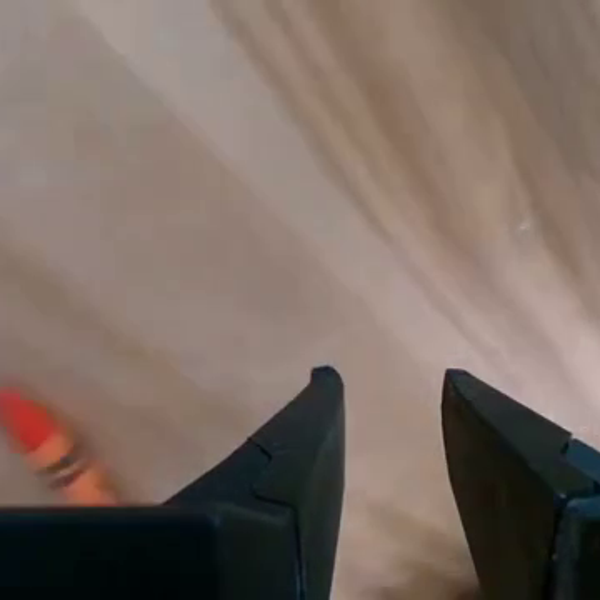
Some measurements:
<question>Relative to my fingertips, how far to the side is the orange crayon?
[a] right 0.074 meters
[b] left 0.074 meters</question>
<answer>[b]</answer>
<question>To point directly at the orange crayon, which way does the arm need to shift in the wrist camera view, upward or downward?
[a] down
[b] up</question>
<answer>[a]</answer>
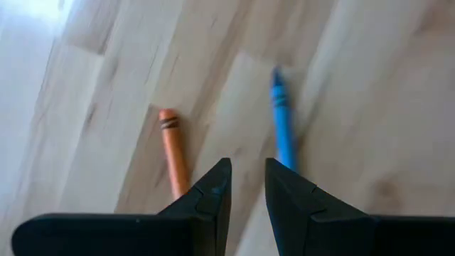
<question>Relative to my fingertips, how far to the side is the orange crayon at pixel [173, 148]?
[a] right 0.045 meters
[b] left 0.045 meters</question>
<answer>[b]</answer>
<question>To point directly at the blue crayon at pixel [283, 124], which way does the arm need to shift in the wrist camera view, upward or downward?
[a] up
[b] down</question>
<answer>[a]</answer>
